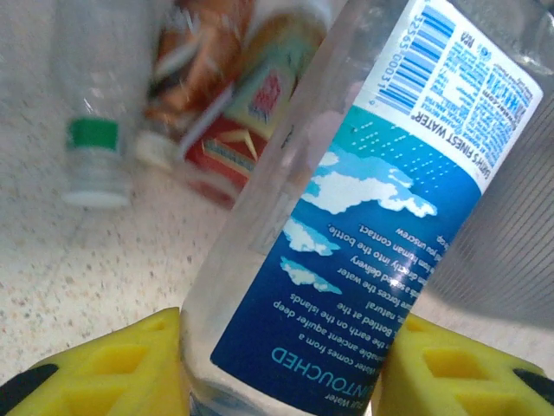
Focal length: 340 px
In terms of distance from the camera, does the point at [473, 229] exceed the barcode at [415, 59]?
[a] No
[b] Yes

b

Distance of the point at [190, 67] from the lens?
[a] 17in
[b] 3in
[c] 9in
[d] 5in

c

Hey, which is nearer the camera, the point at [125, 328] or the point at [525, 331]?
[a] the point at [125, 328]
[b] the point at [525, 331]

a

